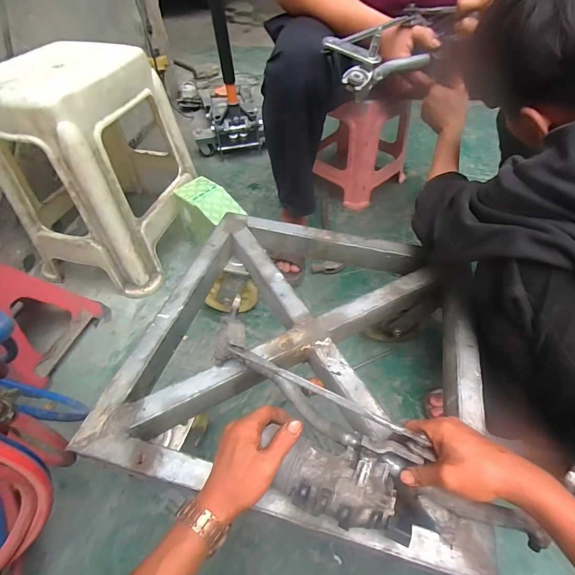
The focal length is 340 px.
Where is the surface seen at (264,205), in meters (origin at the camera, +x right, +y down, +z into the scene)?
(-0.075, -0.276, 1.154)

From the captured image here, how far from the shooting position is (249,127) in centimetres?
124.6

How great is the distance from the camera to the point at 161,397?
1.470ft

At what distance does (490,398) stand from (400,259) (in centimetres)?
29.0

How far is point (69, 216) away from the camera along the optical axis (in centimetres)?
104.0

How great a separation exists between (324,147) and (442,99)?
2.443ft

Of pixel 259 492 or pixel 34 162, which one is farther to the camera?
pixel 34 162

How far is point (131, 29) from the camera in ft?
4.244

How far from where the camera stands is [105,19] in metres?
1.188

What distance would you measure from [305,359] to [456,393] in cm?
22.1

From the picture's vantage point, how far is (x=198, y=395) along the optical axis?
1.476 feet

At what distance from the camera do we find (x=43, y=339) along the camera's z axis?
76.9 cm

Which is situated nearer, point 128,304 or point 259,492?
point 259,492

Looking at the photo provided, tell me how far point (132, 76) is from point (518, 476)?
0.975m

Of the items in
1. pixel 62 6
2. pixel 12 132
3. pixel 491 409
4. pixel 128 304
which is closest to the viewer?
pixel 491 409

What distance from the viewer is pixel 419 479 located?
13.68 inches

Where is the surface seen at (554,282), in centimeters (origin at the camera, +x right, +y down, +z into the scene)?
(29.7, -0.5, 36.6)

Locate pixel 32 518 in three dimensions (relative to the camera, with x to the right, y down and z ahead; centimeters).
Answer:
(-30.5, 27.8, 40.0)

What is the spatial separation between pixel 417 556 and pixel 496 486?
118 millimetres

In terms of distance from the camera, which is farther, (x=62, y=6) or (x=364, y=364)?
(x=62, y=6)

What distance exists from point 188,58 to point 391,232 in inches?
77.02

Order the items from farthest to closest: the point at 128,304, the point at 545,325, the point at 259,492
1. the point at 128,304
2. the point at 545,325
3. the point at 259,492

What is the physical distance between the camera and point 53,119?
2.095 ft
